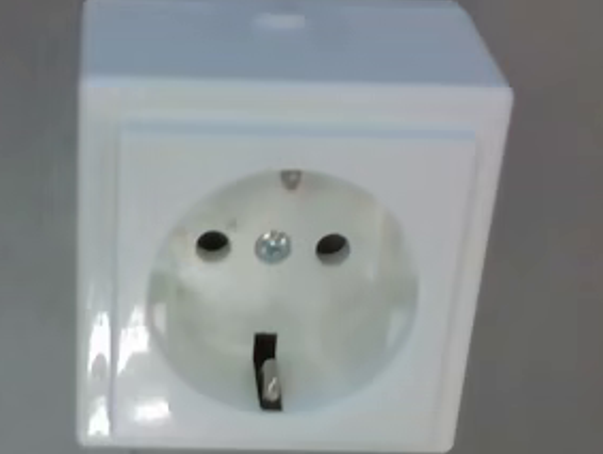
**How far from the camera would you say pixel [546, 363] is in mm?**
263 millimeters

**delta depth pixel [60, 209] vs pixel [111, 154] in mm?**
56 millimeters

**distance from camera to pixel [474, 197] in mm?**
191 millimeters

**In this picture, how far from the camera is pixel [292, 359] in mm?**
210 millimeters

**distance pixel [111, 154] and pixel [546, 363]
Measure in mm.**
117 millimeters

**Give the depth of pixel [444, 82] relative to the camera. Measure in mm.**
188 millimeters

